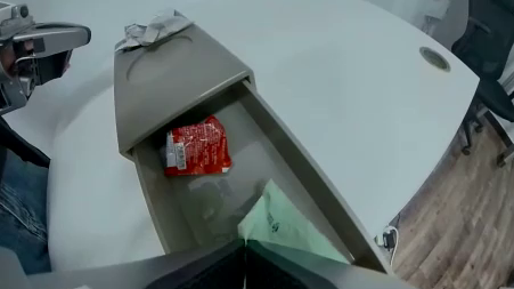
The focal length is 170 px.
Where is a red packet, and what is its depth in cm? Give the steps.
Pixel: (195, 149)
Edges: (195, 124), (198, 173)
Apparent size = sqrt((198 - 195)**2 + (173 - 124)**2) = 49 px
Real size ~ 4.5 cm
Depth = focal length * real size / apparent size = 170 * 4.5 / 49 = 15.6 cm
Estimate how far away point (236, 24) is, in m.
0.298
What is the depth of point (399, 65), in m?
0.196
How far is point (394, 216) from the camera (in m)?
0.126
